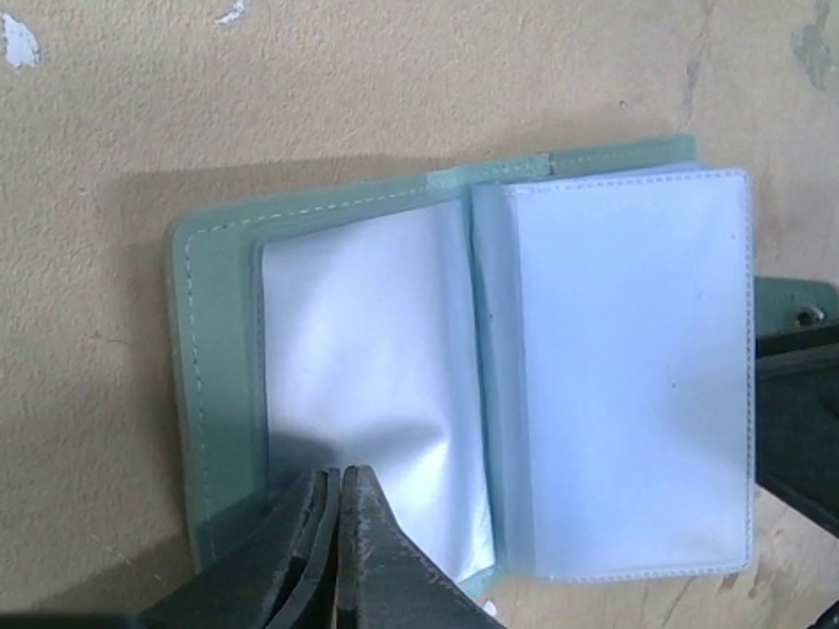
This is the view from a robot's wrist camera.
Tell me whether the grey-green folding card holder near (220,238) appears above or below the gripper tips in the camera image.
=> above
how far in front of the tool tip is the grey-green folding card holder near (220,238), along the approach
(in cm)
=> 2.3
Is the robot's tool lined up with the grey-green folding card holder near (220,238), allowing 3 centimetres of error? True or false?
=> false
